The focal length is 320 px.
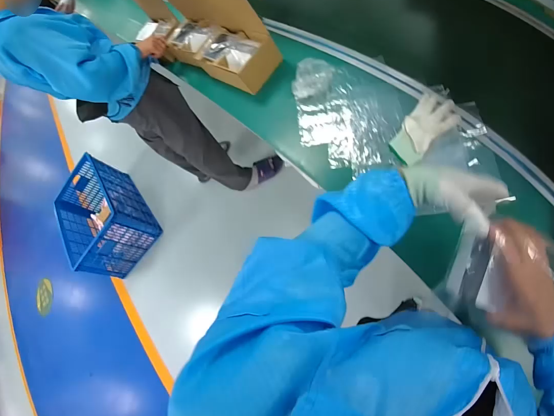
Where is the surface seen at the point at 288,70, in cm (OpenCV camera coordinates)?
(4.6, -37.8, 82.1)

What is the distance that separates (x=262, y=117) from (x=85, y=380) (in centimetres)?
258.3

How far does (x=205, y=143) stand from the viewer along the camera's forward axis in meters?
1.387

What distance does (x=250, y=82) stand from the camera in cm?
80.3

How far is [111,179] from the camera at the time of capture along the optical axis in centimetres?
197.4

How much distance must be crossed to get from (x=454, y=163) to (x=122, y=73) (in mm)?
948

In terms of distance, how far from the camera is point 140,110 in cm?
103.7

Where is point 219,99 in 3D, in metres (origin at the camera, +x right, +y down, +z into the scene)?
(-0.172, -0.343, 0.944)

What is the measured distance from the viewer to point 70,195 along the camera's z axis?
2.098m

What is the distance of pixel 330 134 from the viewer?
717 mm

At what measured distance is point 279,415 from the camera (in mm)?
157

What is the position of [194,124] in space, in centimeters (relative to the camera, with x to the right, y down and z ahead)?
(-34.8, -35.8, 128.2)

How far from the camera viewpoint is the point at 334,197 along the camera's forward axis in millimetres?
385

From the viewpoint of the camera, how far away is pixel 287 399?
166 mm
